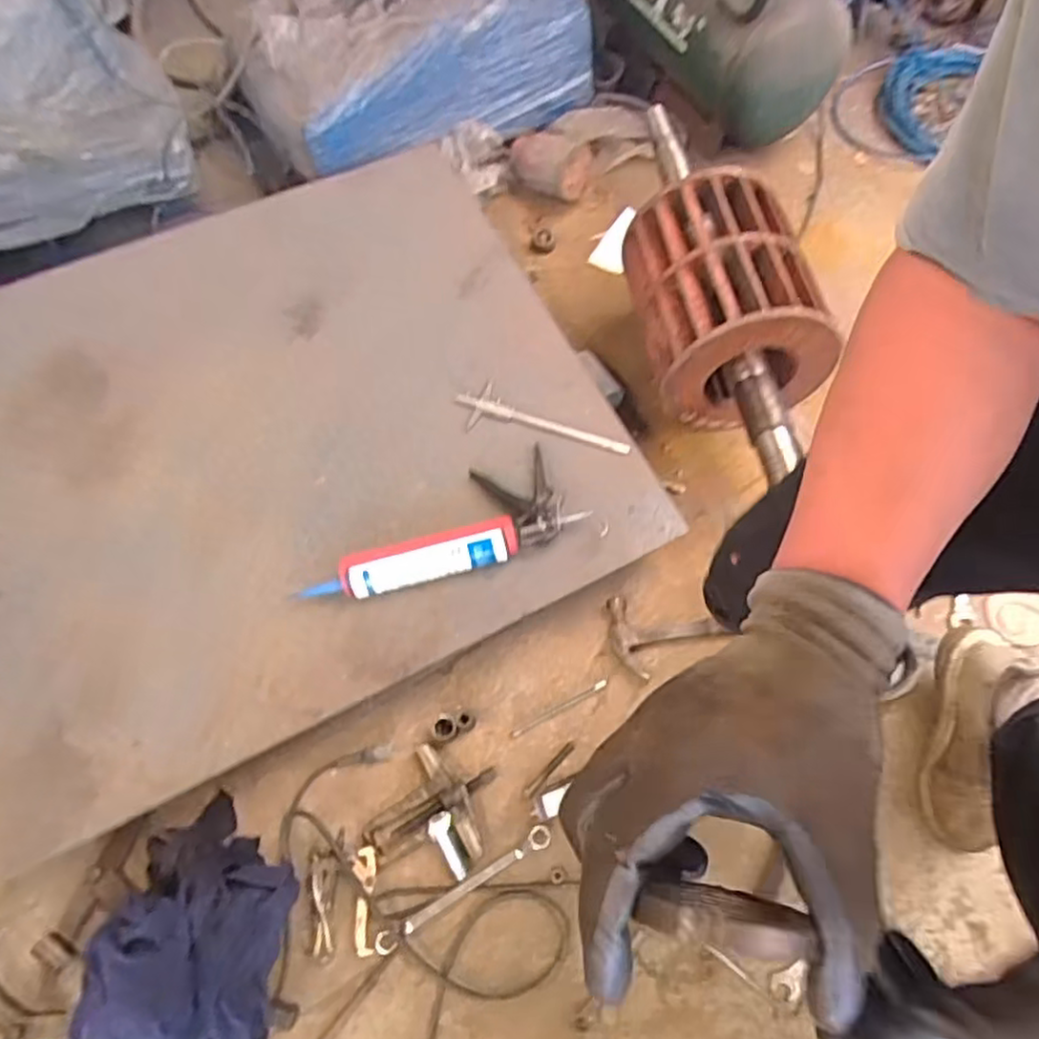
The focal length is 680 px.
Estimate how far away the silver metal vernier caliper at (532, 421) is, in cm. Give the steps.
Edges: (460, 407), (628, 443)
Physical size parallel to the image plane ≈ 27.6 cm
Size in pixels = √((628 - 460)² + (443 - 407)²) = 172 px
Distance = focal length · physical size / size in pixels = 680 · 27.6 / 172 = 109.1 cm
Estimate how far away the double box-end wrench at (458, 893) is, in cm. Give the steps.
Edges: (374, 950), (550, 830)
Physical size parallel to the image plane ≈ 28.1 cm
Size in pixels = √((550 - 374)² + (950 - 830)²) = 213 px
Distance = focal length · physical size / size in pixels = 680 · 28.1 / 213 = 89.7 cm
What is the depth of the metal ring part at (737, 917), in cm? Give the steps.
Edges: (639, 896), (815, 951)
Physical size parallel to the image plane ≈ 6.8 cm
Size in pixels = √((815 - 639)² + (951 - 896)²) = 184 px
Distance = focal length · physical size / size in pixels = 680 · 6.8 / 184 = 25.1 cm
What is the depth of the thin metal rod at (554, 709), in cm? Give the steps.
Edges: (510, 735), (608, 681)
Physical size parallel to the image plane ≈ 16.4 cm
Size in pixels = √((608 - 510)² + (735 - 681)²) = 112 px
Distance = focal length · physical size / size in pixels = 680 · 16.4 / 112 = 99.6 cm
